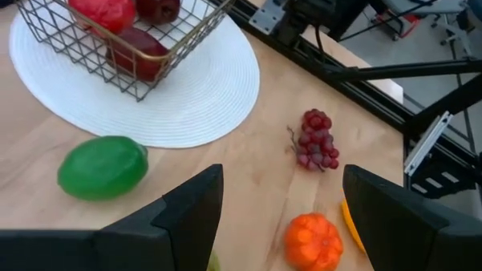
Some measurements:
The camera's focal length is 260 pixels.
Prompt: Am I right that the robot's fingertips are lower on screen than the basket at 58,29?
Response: yes

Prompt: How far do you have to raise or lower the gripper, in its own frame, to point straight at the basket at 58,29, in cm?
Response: up by 7.0 cm

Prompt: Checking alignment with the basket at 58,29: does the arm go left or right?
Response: left

